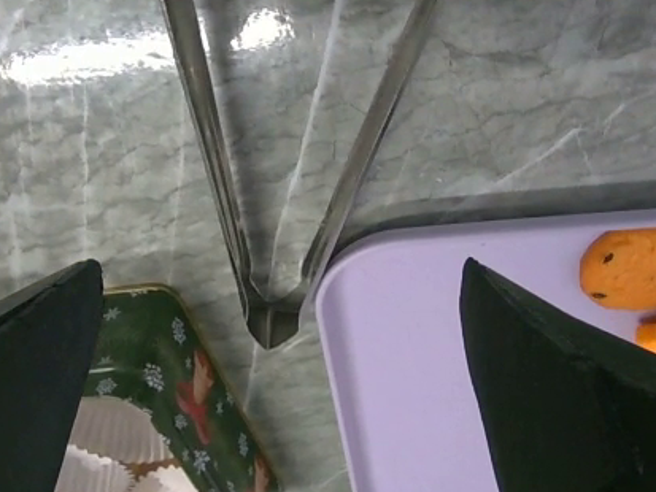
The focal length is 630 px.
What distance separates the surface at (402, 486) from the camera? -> ~34.3 centimeters
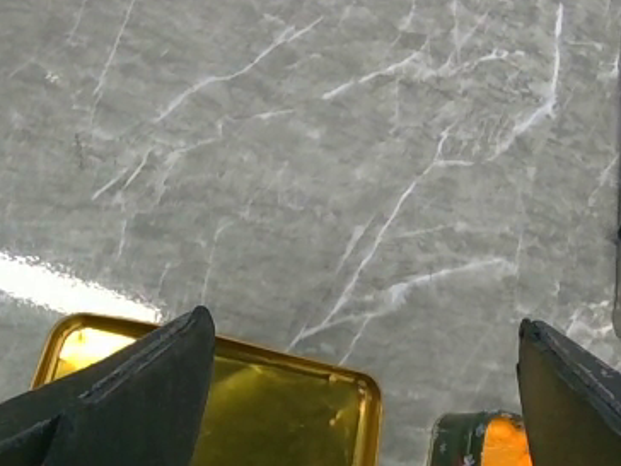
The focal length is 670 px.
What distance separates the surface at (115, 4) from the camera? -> ~39.8 centimeters
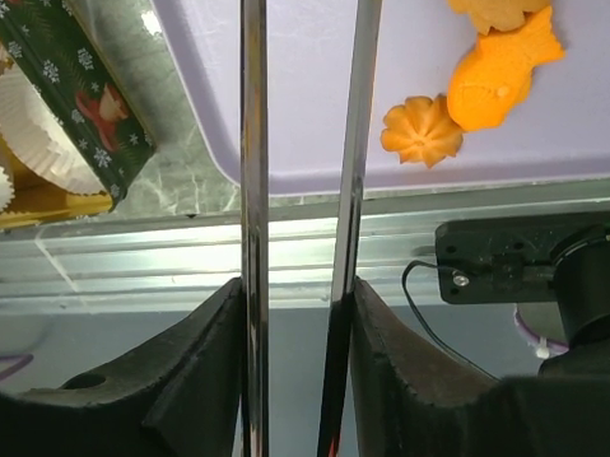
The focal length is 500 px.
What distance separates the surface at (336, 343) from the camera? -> ~12.7 centimeters
